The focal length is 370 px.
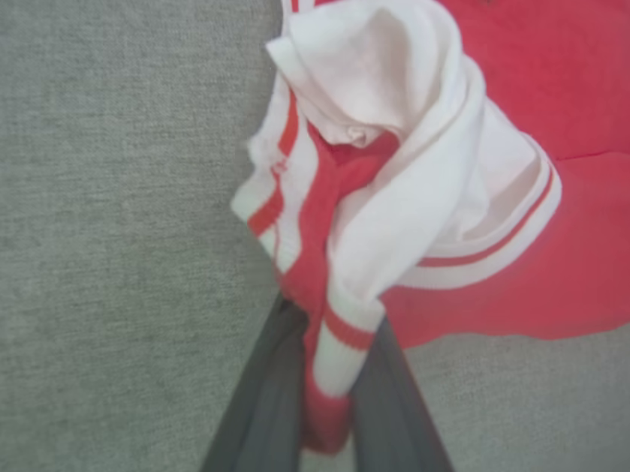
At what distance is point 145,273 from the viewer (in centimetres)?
12.9

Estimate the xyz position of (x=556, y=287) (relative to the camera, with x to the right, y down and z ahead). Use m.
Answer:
(0.115, 0.024, 0.167)

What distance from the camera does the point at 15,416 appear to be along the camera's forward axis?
0.117 metres

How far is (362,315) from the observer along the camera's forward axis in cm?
6.7

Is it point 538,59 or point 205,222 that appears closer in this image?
point 205,222

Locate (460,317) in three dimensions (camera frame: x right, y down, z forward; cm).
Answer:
(6.3, 3.5, 15.7)

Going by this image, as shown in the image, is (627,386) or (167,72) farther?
(627,386)

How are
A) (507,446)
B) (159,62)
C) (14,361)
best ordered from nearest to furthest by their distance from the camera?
(14,361) → (159,62) → (507,446)

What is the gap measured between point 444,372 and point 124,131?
15.8cm

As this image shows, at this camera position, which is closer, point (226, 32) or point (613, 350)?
point (226, 32)

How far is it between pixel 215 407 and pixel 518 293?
0.445 ft

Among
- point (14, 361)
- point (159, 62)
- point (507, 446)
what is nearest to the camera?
point (14, 361)

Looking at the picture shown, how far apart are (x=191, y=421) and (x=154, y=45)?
0.137 metres

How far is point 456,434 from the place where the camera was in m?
0.155

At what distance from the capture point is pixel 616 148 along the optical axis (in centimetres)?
18.4

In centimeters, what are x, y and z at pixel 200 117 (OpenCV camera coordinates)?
(-4.3, -4.5, 14.0)

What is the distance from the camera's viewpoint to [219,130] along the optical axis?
0.141 meters

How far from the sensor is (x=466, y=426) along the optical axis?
0.157 m

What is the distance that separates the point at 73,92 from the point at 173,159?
0.041m

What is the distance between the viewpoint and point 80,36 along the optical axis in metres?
0.135

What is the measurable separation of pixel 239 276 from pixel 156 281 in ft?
0.091

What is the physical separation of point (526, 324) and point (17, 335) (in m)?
0.197

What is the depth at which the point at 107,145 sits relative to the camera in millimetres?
132
